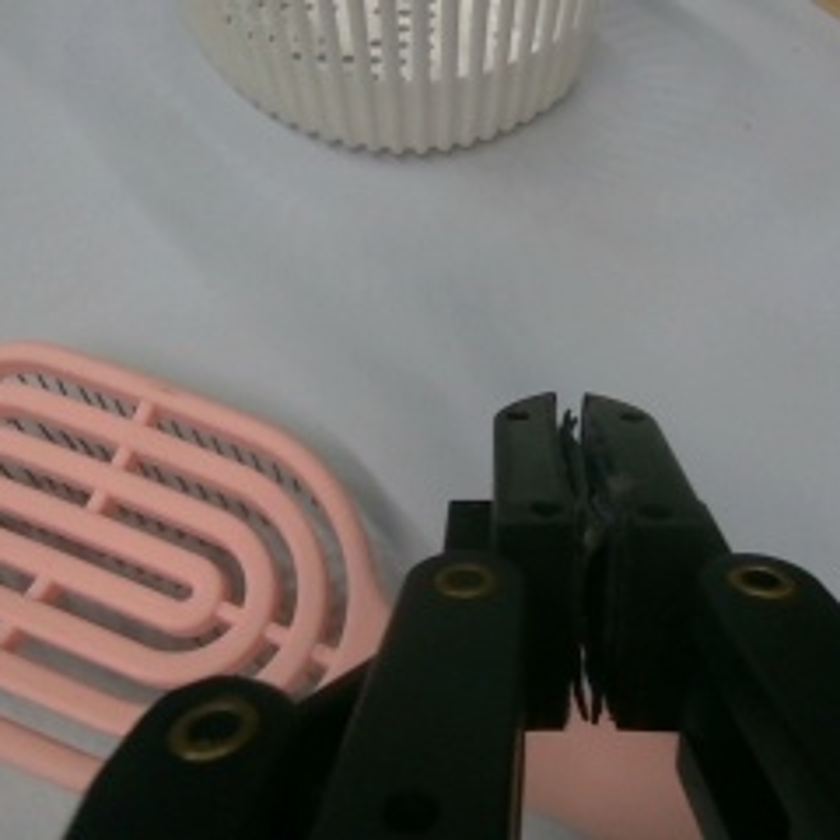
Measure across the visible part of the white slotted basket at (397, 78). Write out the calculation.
Physical size ≈ 10.6 cm
Edge pixels: (229, 77), (572, 77)
Size in pixels = 572 - 229 = 343 px
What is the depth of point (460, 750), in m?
0.052
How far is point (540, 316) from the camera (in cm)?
21.5
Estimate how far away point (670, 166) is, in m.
0.245
